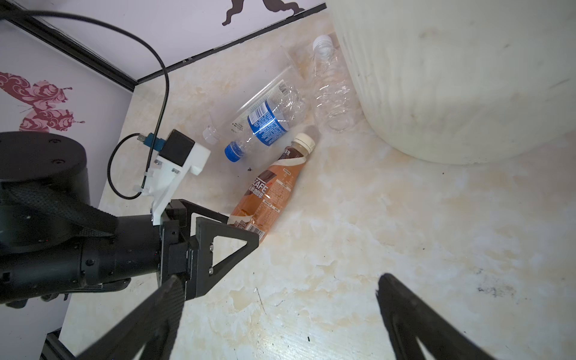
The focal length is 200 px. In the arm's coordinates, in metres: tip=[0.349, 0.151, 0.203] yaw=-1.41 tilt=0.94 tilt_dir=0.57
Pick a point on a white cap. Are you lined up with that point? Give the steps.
White cap: at (323, 40)
Spot straight below the gripper: (349, 265)
Offset right in the picture ≈ 0.006 m (as if seen from straight overhead; perspective puts the point's pixel left of the landing spot)
Offset up in the picture ≈ 0.312 m
Picture right, in the arm's axes = (cos(yaw), sin(yaw)) = (cos(-1.41), sin(-1.41)) = (0.160, -0.987)
Picture up, in the arm's axes = (-sin(yaw), cos(yaw)) = (0.987, 0.160)
Move = offset right * picture right + offset up * picture up = 0.006 * (0.160, -0.987) + 0.312 * (0.987, 0.160) = (0.309, 0.044) m
New position = tip + move = (0.349, 0.151) + (0.309, 0.044) = (0.658, 0.195) m
Distance to move = sqrt(0.309^2 + 0.044^2) = 0.312 m
Lined up (within 0.02 m)? 0.312 >= 0.02, so no
